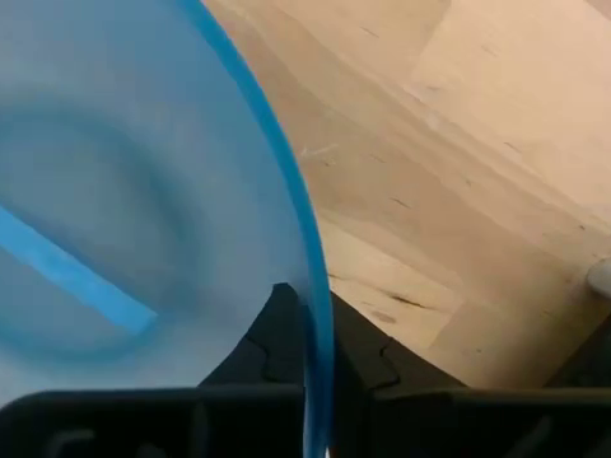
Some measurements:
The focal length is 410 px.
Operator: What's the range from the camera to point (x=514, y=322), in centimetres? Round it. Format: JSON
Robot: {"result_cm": 14}
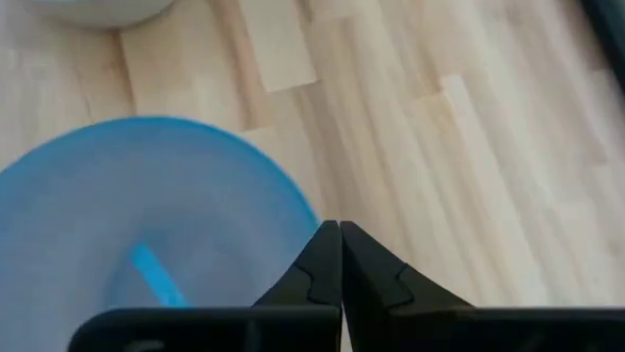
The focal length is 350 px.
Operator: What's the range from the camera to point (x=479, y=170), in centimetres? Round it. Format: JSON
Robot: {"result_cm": 26}
